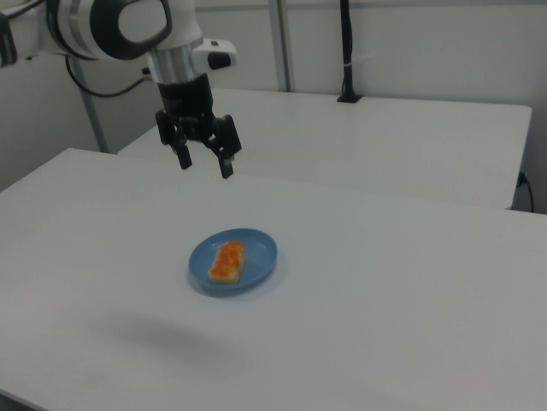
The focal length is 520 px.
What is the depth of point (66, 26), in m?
0.650
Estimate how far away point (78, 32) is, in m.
0.639
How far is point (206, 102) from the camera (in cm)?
77.8
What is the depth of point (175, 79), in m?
0.735
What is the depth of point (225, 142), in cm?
78.4
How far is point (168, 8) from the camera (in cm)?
68.2
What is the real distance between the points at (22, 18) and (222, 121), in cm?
29.0
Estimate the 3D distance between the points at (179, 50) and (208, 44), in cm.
5.3
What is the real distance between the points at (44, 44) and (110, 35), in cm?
12.3
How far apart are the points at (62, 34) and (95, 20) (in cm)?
7.6
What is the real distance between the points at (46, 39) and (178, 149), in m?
0.262
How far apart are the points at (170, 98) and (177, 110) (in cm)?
2.0
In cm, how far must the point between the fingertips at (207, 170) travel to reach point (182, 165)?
4.6
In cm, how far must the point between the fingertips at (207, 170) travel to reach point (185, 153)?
5.0
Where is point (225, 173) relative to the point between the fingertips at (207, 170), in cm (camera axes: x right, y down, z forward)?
3.3, 0.7, -3.8
